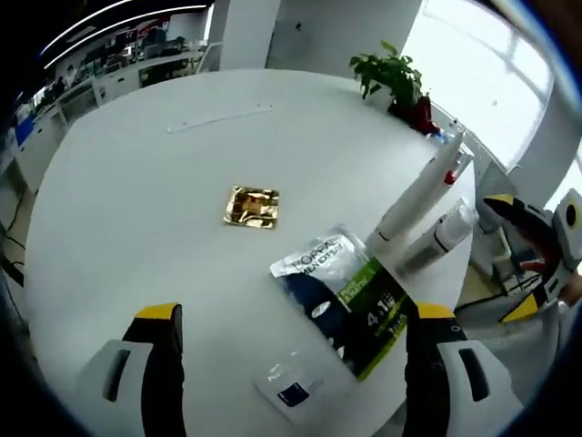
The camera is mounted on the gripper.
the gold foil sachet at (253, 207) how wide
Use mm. The span of the gold foil sachet at (253, 207) from edge to edge is 65 mm.
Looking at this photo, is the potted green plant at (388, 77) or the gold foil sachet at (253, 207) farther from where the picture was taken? Comparing the potted green plant at (388, 77) with the gold foil sachet at (253, 207), the object at greater depth is the potted green plant.
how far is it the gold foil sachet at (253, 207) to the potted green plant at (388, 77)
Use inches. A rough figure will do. In the real scene, the gold foil sachet at (253, 207) and the potted green plant at (388, 77) are separated by 32 in, point to point.
